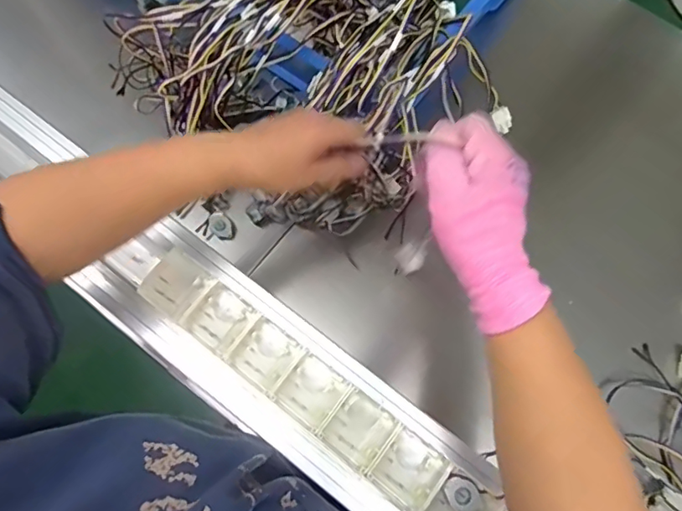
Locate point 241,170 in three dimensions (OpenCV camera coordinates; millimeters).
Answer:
(-74, -63, 396)

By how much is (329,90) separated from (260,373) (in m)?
0.303

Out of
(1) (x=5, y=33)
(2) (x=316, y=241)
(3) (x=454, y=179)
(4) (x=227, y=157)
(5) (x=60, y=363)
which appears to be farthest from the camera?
(1) (x=5, y=33)

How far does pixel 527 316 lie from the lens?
32.8 centimetres

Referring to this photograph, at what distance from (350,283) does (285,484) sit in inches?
17.02

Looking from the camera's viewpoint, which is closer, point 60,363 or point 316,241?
point 60,363

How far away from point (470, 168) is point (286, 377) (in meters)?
0.230

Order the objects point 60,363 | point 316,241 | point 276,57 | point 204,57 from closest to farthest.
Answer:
point 60,363 < point 204,57 < point 276,57 < point 316,241

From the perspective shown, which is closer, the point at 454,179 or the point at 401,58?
the point at 454,179

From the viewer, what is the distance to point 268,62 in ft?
1.941

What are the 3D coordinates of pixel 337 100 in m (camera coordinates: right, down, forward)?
(-0.004, -0.166, 0.570)

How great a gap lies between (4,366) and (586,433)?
0.331 meters

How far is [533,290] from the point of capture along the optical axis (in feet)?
1.094

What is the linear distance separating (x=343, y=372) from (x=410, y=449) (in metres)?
0.086

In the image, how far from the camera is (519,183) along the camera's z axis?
345 millimetres

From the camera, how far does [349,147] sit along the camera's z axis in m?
0.423

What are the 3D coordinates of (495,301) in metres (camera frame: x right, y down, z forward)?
(0.097, 0.029, 0.333)

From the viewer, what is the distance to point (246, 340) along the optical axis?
456 mm

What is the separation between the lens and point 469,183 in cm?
34.4

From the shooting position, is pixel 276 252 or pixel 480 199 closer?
pixel 480 199

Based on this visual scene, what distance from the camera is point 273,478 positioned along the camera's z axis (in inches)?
13.49

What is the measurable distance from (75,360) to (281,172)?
19.4cm

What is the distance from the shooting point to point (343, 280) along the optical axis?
763 millimetres
